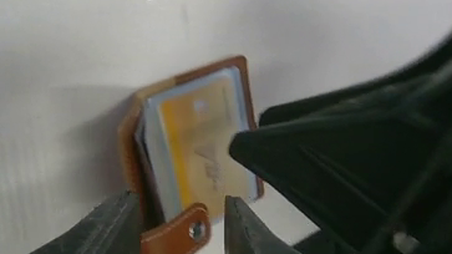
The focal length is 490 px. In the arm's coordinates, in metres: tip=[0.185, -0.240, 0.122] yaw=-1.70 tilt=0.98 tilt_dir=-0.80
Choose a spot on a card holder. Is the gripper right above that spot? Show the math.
Card holder: at (168, 243)
Going straight down, the gripper lands at: (24, 149)
Offset right in the picture ~ 0.032 m
Offset up in the picture ~ -0.034 m
Picture right, in the arm's axes = (cos(yaw), sin(yaw)) = (cos(-1.70), sin(-1.70)) = (-0.129, -0.992)
Picture up, in the arm's axes = (-sin(yaw), cos(yaw)) = (0.992, -0.129)
Move = offset right * picture right + offset up * picture up = 0.032 * (-0.129, -0.992) + (-0.034) * (0.992, -0.129) = (-0.038, -0.027) m
Target = tip + move = (0.185, -0.240) + (-0.038, -0.027) = (0.147, -0.267) m
Length of the move = sqrt((-0.038)**2 + (-0.027)**2) = 0.047 m
Lined up (within 0.02 m)? 0.047 >= 0.02, so no
